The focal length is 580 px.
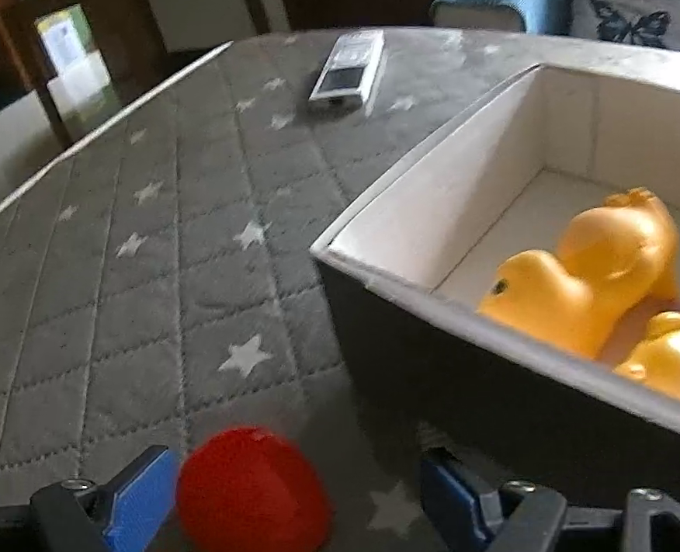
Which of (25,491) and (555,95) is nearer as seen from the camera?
(25,491)

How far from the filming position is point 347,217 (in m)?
0.209

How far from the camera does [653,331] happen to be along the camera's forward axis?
177mm

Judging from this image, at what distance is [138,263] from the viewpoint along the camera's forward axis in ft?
1.141

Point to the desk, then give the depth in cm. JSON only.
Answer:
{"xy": [110, 278], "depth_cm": 34.2}

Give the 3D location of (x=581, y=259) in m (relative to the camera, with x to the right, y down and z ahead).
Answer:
(0.091, -0.007, 0.205)

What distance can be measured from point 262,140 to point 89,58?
3.902 meters

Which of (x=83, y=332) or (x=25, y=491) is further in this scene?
(x=83, y=332)

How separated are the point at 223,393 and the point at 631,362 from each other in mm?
170

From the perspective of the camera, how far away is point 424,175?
23.5 centimetres

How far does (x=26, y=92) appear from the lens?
3553 mm

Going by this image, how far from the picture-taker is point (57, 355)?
0.296m

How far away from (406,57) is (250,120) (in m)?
0.165

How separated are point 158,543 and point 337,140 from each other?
0.992 feet

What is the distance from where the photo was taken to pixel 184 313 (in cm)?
30.0

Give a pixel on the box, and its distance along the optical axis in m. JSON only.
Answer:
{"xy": [452, 324], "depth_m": 0.159}

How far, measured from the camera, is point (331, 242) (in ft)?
0.660

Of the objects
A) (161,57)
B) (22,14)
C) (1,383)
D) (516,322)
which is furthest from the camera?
(161,57)

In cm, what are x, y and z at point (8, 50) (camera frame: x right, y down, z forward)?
(-236.7, -169.7, 348.3)
